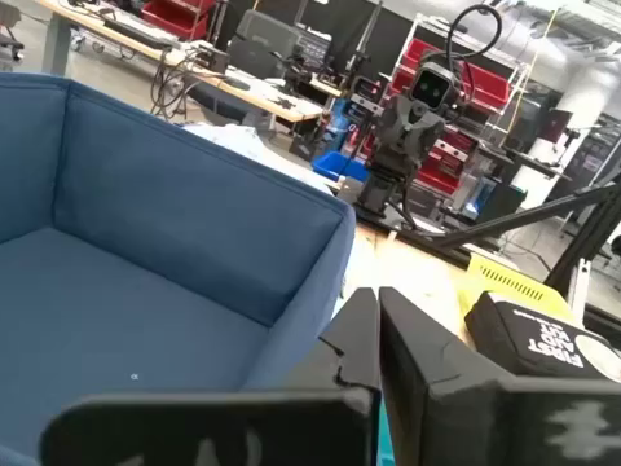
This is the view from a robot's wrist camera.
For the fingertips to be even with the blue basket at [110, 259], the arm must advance 0.242 m.
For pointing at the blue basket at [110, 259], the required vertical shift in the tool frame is down.
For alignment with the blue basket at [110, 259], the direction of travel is left.
